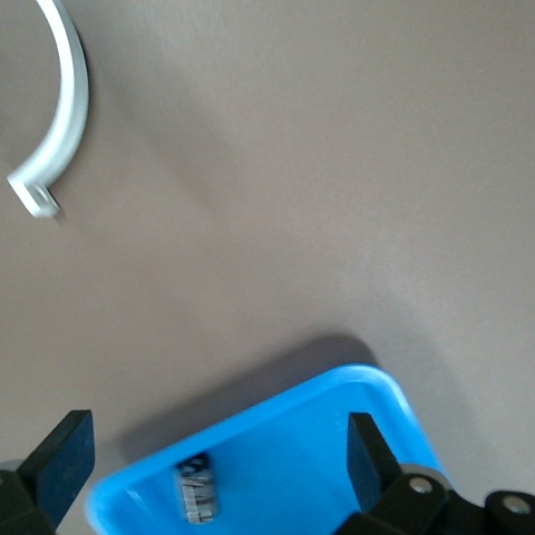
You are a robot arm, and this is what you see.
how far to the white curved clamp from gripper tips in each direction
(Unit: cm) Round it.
12 centimeters to the left, then 12 centimeters up, then 12 centimeters forward
